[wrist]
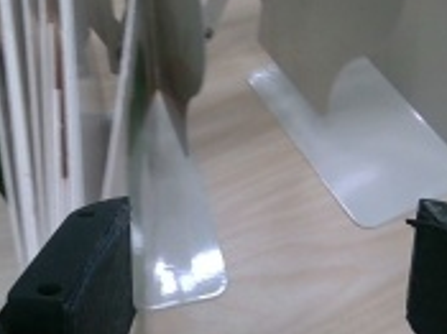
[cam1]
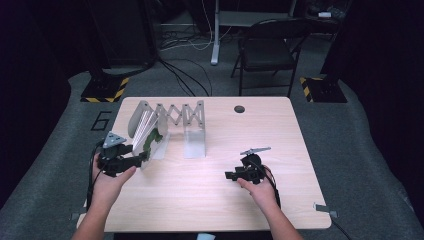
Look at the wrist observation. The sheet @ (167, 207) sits 30 centimetres from the camera.
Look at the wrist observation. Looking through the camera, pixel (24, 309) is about 7 centimetres away.
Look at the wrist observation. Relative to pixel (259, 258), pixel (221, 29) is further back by 12 centimetres.
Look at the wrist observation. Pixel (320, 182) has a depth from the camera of 32 centimetres.
